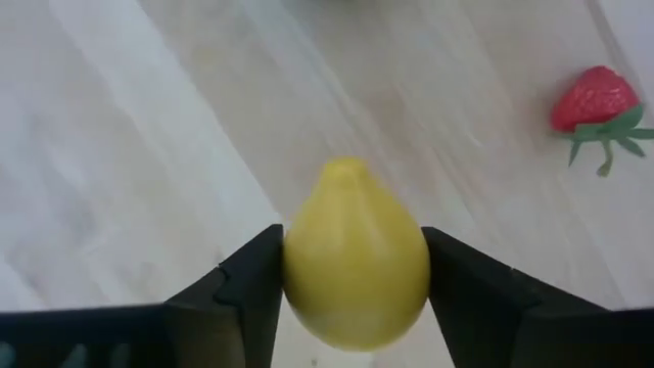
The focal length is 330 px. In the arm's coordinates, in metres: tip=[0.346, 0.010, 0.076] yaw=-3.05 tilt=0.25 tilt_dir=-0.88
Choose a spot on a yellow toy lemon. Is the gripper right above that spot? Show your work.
Yellow toy lemon: pixel (356, 255)
Spot straight below the gripper: (360, 244)
Gap right in the picture ≈ 0.001 m
Gap up in the picture ≈ 0.006 m (measured in the arm's xy plane; from this camera angle, the point appears below the landing spot)
Picture right, in the arm's axes = (cos(yaw), sin(yaw)) = (cos(-3.05), sin(-3.05)) = (-0.996, -0.091)
Picture up, in the arm's axes = (-sin(yaw), cos(yaw)) = (0.091, -0.996)
Move = gap right · picture right + gap up · picture up = 0.001 · (-0.996, -0.091) + 0.006 · (0.091, -0.996) = (0.000, -0.006) m
New position = tip + move = (0.346, 0.010) + (0.000, -0.006) = (0.346, 0.004) m
Length of the move = √(0.000² + (-0.006)²) = 0.006 m
Lined up (within 0.02 m)? 0.006 < 0.02, so yes
